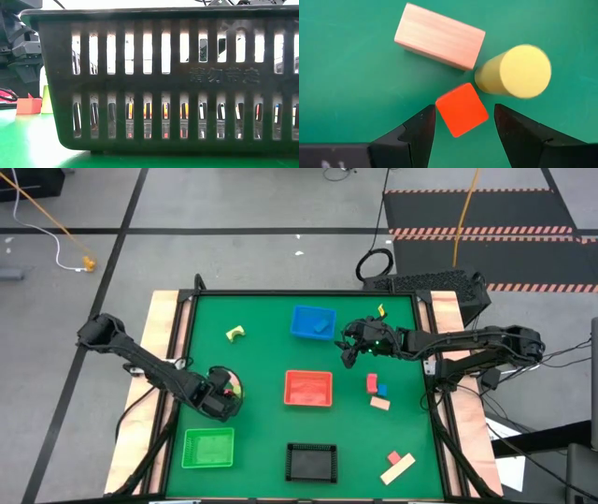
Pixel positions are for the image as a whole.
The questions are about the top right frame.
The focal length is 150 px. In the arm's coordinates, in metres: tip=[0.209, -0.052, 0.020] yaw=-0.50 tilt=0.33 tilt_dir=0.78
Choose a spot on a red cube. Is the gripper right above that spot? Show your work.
Red cube: at (462, 109)
Spot straight below the gripper: (464, 111)
Error right in the picture: about -0.003 m
Error up in the picture: about 0.004 m
Picture right, in the arm's axes = (cos(yaw), sin(yaw)) = (cos(-0.50), sin(-0.50)) = (0.878, -0.479)
Picture up, in the arm's axes = (-sin(yaw), cos(yaw)) = (0.479, 0.878)
Move = error right * picture right + error up * picture up = -0.003 * (0.878, -0.479) + 0.004 * (0.479, 0.878) = (-0.001, 0.005) m
Goal = tip + move = (0.209, -0.052) + (-0.001, 0.005) = (0.208, -0.047) m
Distance to move = sqrt((-0.001)^2 + 0.005^2) = 0.005 m
Lined up (within 0.02 m)? 0.005 < 0.02, so yes
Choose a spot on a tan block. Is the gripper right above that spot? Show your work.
Tan block: at (439, 42)
Spot straight below the gripper: (464, 111)
Error right in the picture: about -0.018 m
Error up in the picture: about 0.048 m
Picture right, in the arm's axes = (cos(yaw), sin(yaw)) = (cos(-0.50), sin(-0.50)) = (0.878, -0.479)
Picture up, in the arm's axes = (-sin(yaw), cos(yaw)) = (0.479, 0.878)
Move = error right * picture right + error up * picture up = -0.018 * (0.878, -0.479) + 0.048 * (0.479, 0.878) = (0.007, 0.051) m
Goal = tip + move = (0.209, -0.052) + (0.007, 0.051) = (0.216, -0.001) m
Distance to move = sqrt(0.007^2 + 0.051^2) = 0.051 m
Lined up (within 0.02 m)? 0.051 >= 0.02, so no
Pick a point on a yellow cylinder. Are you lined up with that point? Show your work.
Yellow cylinder: at (515, 70)
Spot straight below the gripper: (464, 111)
Error right in the picture: about 0.020 m
Error up in the picture: about 0.027 m
Picture right, in the arm's axes = (cos(yaw), sin(yaw)) = (cos(-0.50), sin(-0.50)) = (0.878, -0.479)
Picture up, in the arm's axes = (-sin(yaw), cos(yaw)) = (0.479, 0.878)
Move = error right * picture right + error up * picture up = 0.020 * (0.878, -0.479) + 0.027 * (0.479, 0.878) = (0.030, 0.014) m
Goal = tip + move = (0.209, -0.052) + (0.030, 0.014) = (0.239, -0.038) m
Distance to move = sqrt(0.030^2 + 0.014^2) = 0.033 m
Lined up (within 0.02 m)? 0.033 >= 0.02, so no
